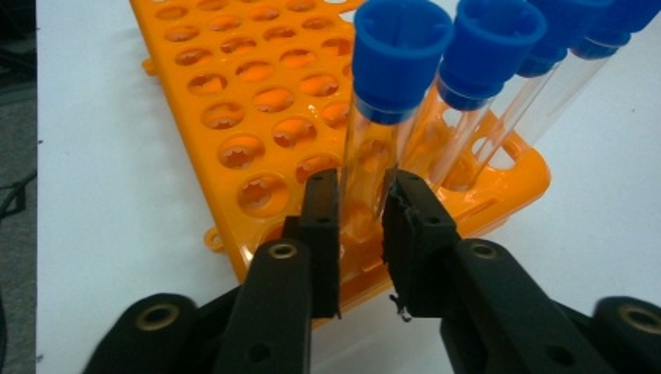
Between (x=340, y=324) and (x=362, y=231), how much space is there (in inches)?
2.73

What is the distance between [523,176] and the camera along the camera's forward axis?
131mm

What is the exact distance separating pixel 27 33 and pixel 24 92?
0.206 metres

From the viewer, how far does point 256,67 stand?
16.4cm

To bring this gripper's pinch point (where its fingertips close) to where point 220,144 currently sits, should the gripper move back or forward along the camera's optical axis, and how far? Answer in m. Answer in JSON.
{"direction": "forward", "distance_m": 0.020}

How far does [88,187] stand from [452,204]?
7.20 inches

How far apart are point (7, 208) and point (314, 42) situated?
1.114 meters

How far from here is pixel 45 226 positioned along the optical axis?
0.166 metres

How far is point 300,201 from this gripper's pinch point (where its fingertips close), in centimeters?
2.1

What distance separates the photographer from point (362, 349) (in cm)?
13.9

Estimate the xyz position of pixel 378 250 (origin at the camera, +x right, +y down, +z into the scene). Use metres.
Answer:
(0.013, 0.018, 0.097)

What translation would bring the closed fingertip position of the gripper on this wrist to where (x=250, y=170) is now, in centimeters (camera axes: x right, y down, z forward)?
(-4.0, -1.4, 1.3)

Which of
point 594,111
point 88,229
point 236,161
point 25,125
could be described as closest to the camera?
point 236,161

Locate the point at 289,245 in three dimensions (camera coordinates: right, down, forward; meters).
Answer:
(-0.009, 0.013, 0.074)

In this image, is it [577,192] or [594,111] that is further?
[594,111]

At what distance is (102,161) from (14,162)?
110.4 cm

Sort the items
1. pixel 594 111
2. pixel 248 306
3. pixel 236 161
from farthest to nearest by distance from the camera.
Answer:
1. pixel 594 111
2. pixel 236 161
3. pixel 248 306

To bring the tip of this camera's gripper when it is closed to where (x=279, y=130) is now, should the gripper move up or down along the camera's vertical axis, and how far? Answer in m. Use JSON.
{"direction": "up", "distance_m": 0.031}

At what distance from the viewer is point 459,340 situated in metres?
0.070

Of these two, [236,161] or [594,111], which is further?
[594,111]

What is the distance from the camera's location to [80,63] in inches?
9.31

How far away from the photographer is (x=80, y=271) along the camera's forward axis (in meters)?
0.154

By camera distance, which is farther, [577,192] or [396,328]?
[577,192]

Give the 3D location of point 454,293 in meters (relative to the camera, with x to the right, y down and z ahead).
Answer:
(0.026, 0.023, 0.072)

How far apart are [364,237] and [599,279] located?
13.6cm

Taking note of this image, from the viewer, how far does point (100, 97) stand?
217 mm

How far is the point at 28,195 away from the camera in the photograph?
91.1 cm
